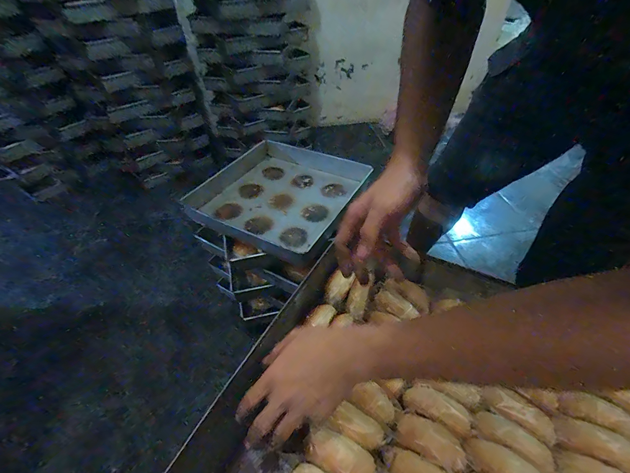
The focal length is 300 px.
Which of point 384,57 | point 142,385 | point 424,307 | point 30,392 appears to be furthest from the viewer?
point 384,57

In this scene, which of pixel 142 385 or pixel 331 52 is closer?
pixel 142 385

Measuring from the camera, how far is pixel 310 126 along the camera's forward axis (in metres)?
1.75

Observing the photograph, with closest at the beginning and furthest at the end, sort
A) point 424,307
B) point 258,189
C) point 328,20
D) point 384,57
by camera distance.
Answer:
point 424,307 → point 258,189 → point 328,20 → point 384,57

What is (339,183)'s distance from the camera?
95.5 centimetres

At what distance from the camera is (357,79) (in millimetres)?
1889

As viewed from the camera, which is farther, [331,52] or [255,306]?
[331,52]

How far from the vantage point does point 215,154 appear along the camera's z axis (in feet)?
4.77

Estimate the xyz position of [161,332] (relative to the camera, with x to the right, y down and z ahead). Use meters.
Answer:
(-0.422, 0.264, 0.822)

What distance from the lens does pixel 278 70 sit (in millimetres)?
1393

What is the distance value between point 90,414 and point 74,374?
0.11 metres

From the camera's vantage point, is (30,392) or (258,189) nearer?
(30,392)

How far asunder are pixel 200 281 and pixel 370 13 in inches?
71.37

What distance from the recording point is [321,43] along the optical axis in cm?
168.4

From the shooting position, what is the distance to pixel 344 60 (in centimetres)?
182.0

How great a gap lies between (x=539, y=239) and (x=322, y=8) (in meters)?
1.70

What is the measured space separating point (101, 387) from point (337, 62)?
1901 millimetres

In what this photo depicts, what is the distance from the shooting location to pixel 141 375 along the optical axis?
2.548 ft

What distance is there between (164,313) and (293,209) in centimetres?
46.1

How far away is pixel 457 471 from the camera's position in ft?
1.14

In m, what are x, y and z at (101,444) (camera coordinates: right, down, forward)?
(-0.494, 0.482, 0.692)

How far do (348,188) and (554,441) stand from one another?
719 millimetres

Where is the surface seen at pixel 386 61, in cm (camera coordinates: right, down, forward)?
(46.6, -114.1, 194.8)
